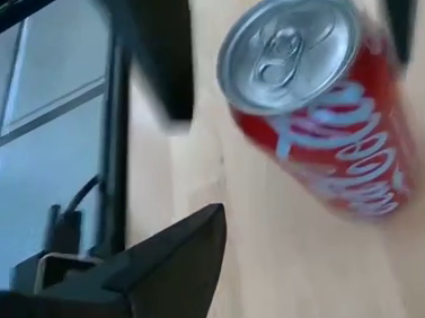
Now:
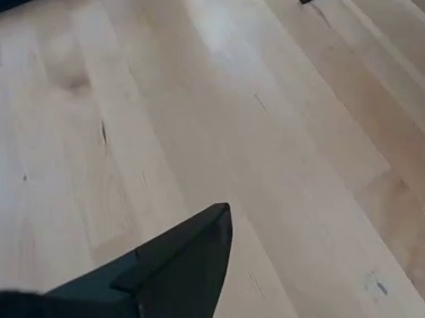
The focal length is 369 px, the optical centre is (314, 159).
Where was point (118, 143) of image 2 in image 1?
hidden
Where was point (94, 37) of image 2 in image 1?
out of view
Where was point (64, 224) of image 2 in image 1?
hidden
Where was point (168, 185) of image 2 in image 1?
out of view
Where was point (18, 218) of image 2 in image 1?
hidden
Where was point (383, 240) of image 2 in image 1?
out of view
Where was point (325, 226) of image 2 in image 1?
out of view
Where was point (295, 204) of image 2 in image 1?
out of view
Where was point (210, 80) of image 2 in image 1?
out of view
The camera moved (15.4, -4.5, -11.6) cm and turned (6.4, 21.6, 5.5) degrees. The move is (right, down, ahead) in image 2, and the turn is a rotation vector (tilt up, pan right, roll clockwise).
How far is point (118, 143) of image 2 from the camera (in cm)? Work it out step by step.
In image 1: hidden, so can't triangulate
Depth ≈ 39.0 cm
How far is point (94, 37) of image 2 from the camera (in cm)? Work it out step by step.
In image 1: out of view, so can't triangulate
Depth ≈ 47.4 cm
